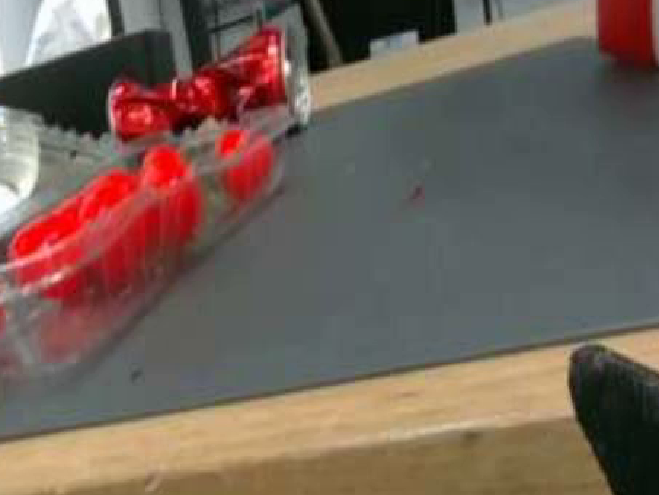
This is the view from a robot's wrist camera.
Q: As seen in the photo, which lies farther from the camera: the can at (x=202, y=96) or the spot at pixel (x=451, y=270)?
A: the can at (x=202, y=96)
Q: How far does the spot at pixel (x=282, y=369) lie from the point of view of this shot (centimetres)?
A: about 18.3 cm
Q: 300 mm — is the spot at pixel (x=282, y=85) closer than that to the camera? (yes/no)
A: no
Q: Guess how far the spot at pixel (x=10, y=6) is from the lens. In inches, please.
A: about 33.3 in
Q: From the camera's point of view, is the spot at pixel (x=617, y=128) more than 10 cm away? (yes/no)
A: yes
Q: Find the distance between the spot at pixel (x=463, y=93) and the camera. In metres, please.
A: about 0.451 m
